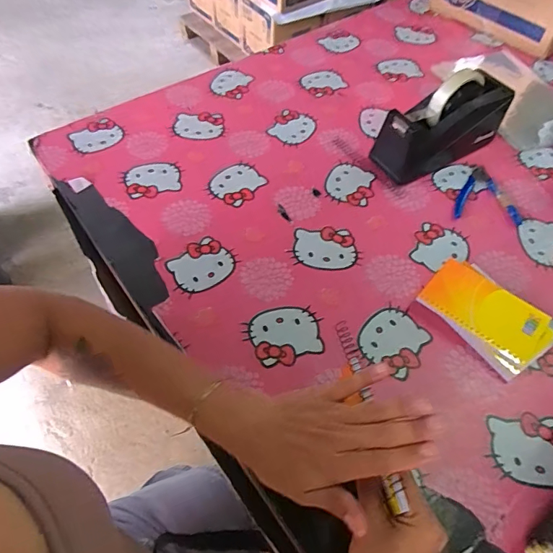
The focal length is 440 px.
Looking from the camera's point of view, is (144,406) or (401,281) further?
(144,406)

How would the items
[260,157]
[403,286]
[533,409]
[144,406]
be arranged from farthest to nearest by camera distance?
[144,406], [260,157], [403,286], [533,409]

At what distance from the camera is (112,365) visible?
397mm

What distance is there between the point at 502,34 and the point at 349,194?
588 mm

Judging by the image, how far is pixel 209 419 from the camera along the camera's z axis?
0.39 metres

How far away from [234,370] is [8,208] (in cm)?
183.0

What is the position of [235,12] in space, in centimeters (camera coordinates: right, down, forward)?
(-21.3, -137.5, 230.7)

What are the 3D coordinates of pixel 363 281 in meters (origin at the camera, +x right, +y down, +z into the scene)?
(0.110, 0.006, 0.562)

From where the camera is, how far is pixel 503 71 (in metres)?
0.89

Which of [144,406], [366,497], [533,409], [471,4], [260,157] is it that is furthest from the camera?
[144,406]

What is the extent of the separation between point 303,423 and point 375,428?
2.38 inches

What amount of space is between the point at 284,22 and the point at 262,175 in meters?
1.83

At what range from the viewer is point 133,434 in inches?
52.09

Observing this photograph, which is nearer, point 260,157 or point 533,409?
point 533,409

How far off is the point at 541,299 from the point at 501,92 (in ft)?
1.03

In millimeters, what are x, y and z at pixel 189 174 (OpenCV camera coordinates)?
(-131, -154, 668)

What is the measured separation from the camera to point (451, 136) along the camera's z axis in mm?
638

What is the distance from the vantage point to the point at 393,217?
2.055 ft

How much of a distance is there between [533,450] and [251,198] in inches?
18.04

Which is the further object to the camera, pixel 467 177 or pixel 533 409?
pixel 467 177

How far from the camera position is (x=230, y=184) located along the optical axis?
0.66 metres

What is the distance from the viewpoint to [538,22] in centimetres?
85.1

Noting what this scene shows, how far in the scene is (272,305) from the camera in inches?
21.20
